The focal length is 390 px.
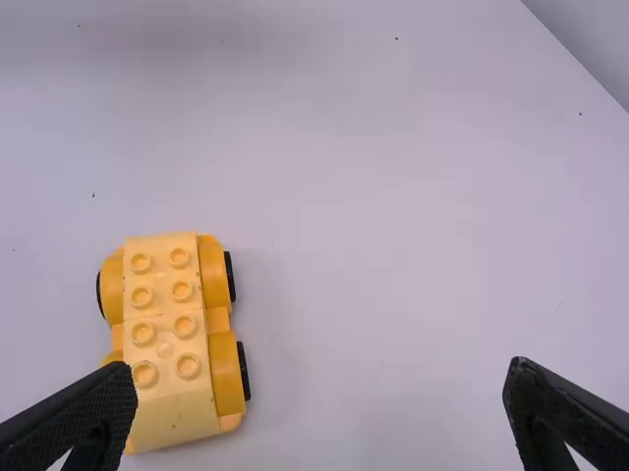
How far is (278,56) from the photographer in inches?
12.40

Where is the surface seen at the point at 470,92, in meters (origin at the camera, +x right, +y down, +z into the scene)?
(0.131, -0.126, 0.326)

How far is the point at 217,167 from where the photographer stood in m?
0.25

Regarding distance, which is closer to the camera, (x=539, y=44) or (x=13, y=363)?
(x=13, y=363)

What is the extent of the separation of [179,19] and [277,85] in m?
0.11

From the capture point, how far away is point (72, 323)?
188mm

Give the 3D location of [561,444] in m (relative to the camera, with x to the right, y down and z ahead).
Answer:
(0.052, 0.043, 0.080)

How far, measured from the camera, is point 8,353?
17.7cm

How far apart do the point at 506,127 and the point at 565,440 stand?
0.955 feet

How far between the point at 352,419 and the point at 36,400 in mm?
143

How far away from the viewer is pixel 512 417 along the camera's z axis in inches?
3.59

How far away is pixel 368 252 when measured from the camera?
0.23 m

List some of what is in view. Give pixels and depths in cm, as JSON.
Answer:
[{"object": "car", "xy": [168, 340], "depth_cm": 15.3}]

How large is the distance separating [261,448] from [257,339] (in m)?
0.05

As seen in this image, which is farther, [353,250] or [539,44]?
[539,44]

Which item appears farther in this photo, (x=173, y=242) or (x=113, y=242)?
(x=113, y=242)

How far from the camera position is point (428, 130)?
0.29 m

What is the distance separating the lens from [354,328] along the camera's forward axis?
20.6 centimetres
